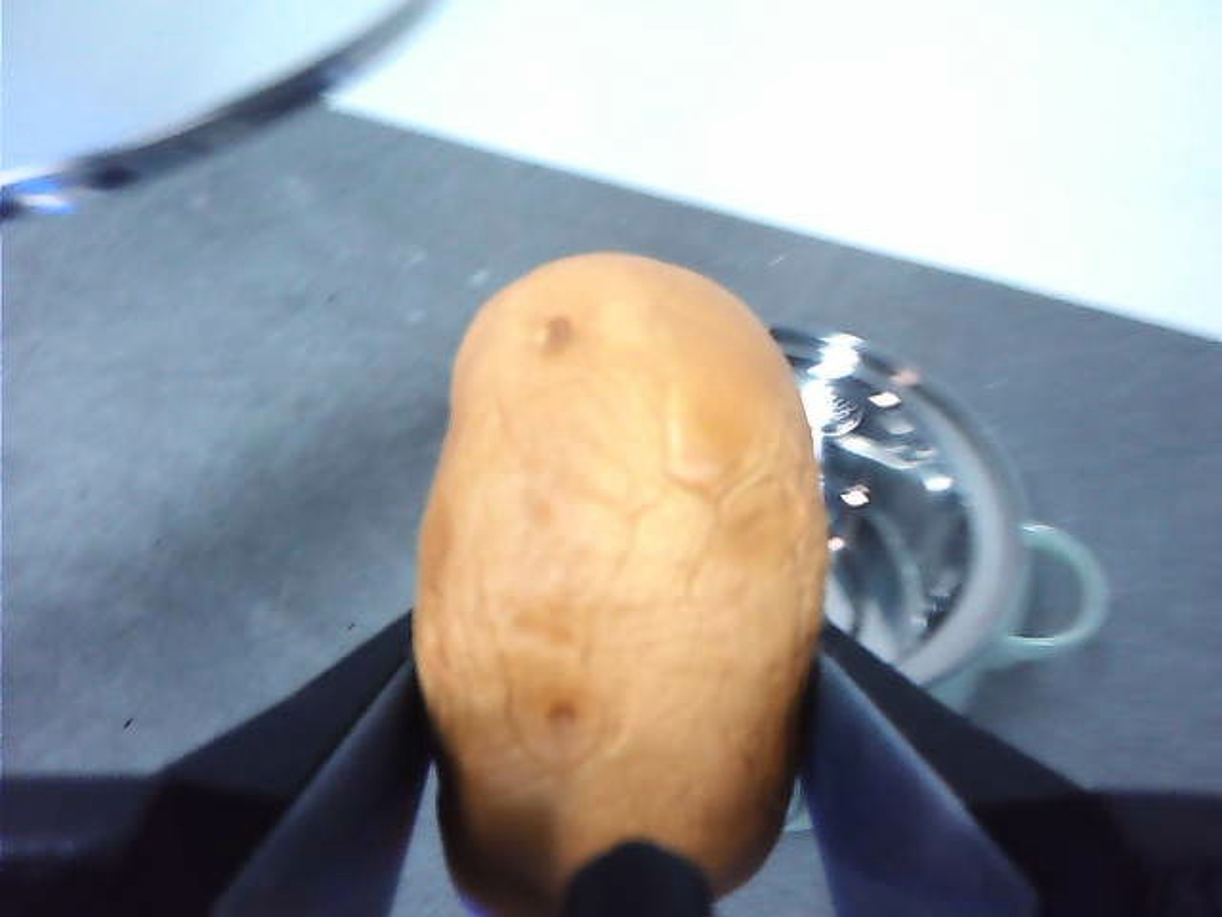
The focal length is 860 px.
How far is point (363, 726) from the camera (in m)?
0.092
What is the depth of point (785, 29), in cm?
67.5
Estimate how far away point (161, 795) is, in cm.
5.8
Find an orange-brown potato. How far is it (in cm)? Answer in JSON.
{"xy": [623, 574], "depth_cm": 8.7}
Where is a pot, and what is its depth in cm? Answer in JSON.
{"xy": [917, 533], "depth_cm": 44.3}
